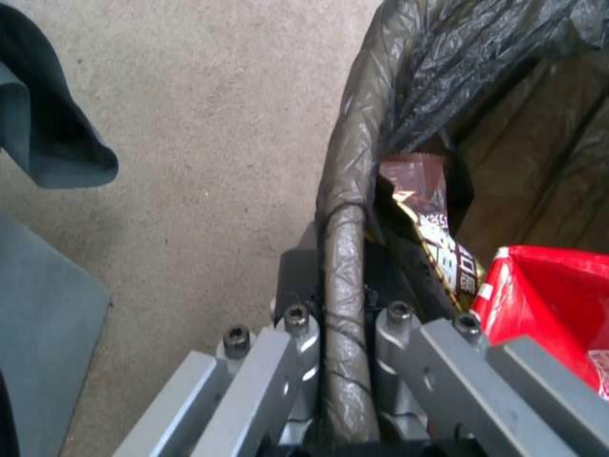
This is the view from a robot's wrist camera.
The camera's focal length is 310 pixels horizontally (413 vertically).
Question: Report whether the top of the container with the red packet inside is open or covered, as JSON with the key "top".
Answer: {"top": "open"}

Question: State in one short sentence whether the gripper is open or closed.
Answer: The gripper is closed around a bag-covered rim.

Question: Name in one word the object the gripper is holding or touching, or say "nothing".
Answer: bin

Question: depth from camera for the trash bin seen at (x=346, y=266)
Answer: 10.7 cm

